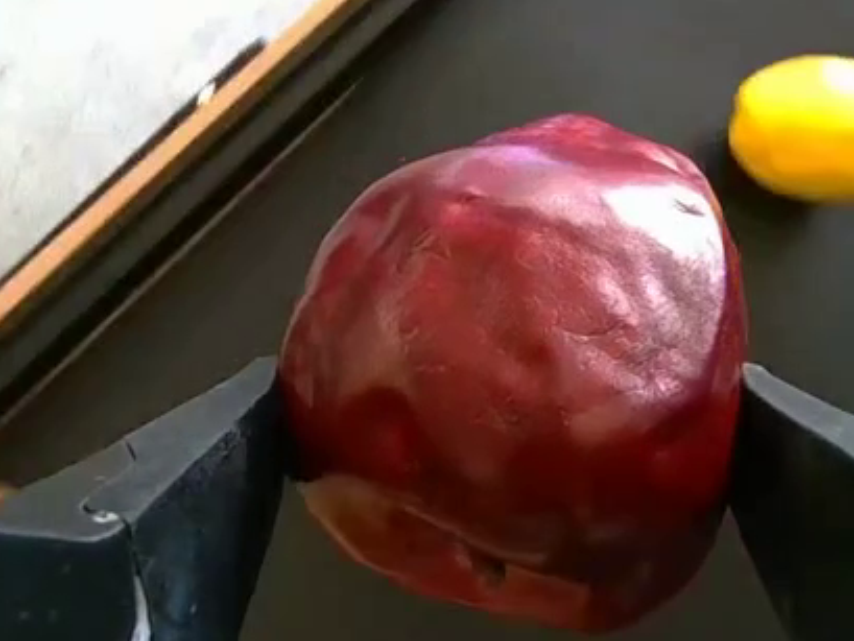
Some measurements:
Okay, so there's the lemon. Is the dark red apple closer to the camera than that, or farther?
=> Closer.
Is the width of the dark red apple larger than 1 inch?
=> Yes.
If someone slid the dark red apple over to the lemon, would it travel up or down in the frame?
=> Up.
